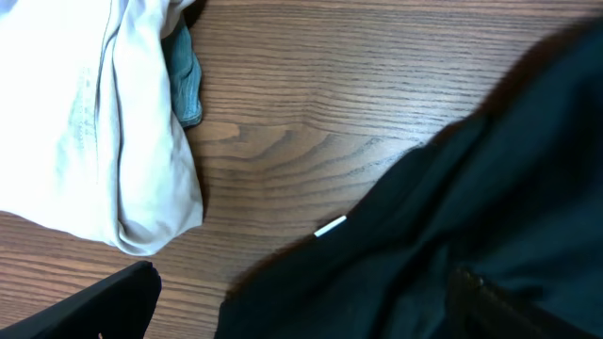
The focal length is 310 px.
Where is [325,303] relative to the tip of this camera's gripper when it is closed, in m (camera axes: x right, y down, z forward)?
(0.018, 0.063, 0.126)

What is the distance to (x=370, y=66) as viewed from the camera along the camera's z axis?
21.7 cm

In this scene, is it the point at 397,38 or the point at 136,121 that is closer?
the point at 136,121

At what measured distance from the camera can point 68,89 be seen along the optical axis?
17.1 cm

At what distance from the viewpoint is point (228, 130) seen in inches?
9.06

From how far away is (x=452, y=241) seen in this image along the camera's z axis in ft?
0.696

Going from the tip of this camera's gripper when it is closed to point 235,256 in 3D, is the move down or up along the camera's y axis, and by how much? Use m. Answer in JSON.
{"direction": "down", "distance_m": 0.032}

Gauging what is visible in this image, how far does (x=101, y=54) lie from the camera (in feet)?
0.548

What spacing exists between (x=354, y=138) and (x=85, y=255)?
23.6 centimetres

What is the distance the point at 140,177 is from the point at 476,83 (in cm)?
23.1

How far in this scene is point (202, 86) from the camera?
0.758ft

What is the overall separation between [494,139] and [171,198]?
0.215 m

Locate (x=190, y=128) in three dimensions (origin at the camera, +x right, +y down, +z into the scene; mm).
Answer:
(-85, -32, 233)

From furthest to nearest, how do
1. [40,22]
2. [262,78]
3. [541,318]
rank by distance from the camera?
[262,78] > [40,22] > [541,318]

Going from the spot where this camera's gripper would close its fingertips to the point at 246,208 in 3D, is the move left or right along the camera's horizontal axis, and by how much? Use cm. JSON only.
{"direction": "left", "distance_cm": 4.1}

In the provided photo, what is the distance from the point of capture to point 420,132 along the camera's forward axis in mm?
215

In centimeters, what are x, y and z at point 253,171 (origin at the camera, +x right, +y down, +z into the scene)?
(-3.6, 0.1, 22.9)

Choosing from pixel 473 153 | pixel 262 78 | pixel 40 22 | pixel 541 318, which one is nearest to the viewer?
pixel 541 318

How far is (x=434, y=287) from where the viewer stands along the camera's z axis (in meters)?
0.213

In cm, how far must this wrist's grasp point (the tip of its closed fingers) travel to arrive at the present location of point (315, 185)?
13.2

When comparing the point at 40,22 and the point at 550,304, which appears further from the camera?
the point at 550,304

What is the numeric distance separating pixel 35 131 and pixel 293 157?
6.25 inches

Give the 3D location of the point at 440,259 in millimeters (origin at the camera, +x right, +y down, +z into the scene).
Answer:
(96, 62, 212)

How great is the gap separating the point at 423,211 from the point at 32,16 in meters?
0.258

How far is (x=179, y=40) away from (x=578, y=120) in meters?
0.272

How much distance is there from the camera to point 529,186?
205mm
